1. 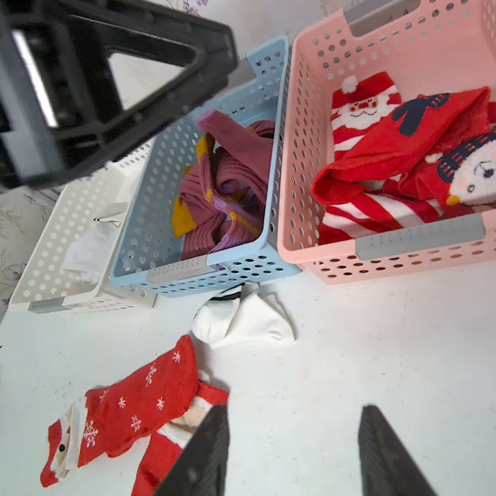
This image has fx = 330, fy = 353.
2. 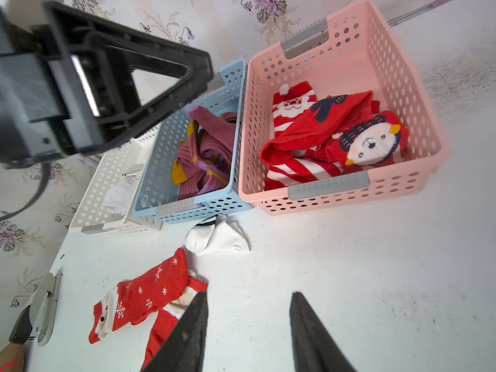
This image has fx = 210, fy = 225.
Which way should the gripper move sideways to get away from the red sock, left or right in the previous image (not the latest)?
right
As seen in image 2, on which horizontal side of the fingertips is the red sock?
left
